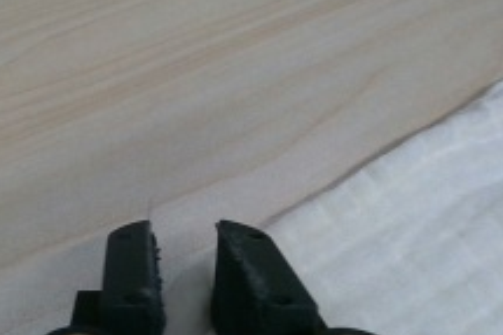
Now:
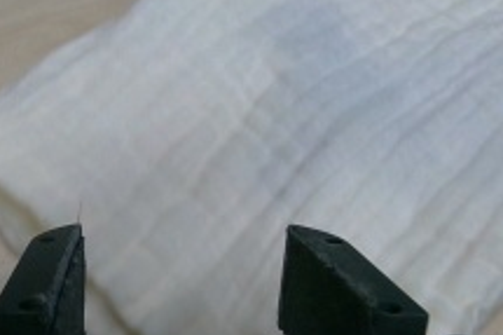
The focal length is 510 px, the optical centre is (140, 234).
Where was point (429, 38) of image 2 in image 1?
out of view
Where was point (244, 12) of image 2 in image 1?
out of view
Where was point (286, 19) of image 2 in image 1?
out of view
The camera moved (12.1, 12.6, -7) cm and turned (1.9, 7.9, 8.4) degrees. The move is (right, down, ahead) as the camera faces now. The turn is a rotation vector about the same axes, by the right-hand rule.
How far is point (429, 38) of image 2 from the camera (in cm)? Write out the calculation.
Match in image 1: out of view, so can't triangulate
Depth by eye ≈ 18.6 cm
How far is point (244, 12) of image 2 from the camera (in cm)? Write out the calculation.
Match in image 1: out of view, so can't triangulate
Depth by eye ≈ 18.4 cm
